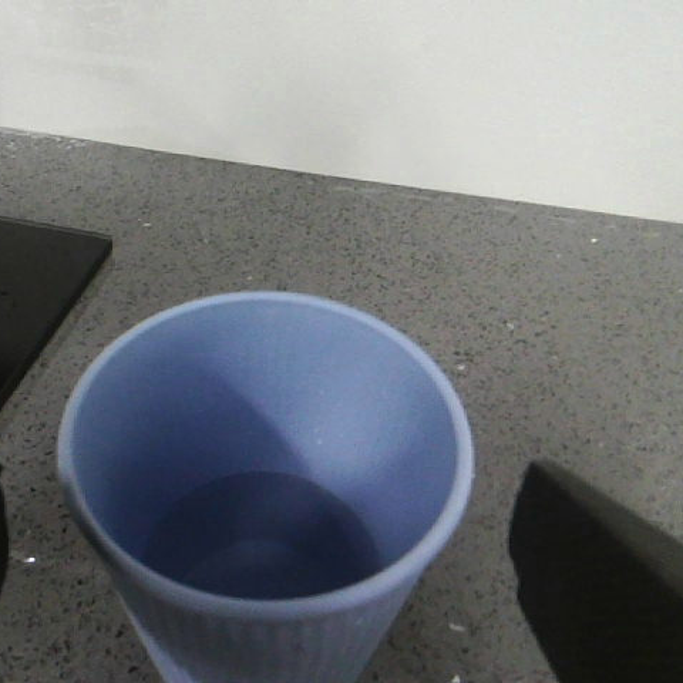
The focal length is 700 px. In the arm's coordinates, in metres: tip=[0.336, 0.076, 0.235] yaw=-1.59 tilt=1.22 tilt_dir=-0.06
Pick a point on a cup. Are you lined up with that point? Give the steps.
Cup: pixel (265, 451)
Going straight down, the gripper lands: below the image
Gap right in the image ~ 0.004 m
Gap up in the image ~ 0.065 m
Image right, in the arm's axes = (cos(yaw), sin(yaw)) = (cos(-1.59), sin(-1.59)) = (-0.019, -1.000)
Image up, in the arm's axes = (-sin(yaw), cos(yaw)) = (1.000, -0.019)
Move = gap right * image right + gap up * image up = 0.004 * (-0.019, -1.000) + 0.065 * (1.000, -0.019) = (0.065, -0.005) m
Target = tip + move = (0.336, 0.076) + (0.065, -0.005) = (0.401, 0.071) m
Length of the move = sqrt(0.065**2 + (-0.005)**2) = 0.065 m
Lined up (within 0.02 m)? 0.065 >= 0.02, so no
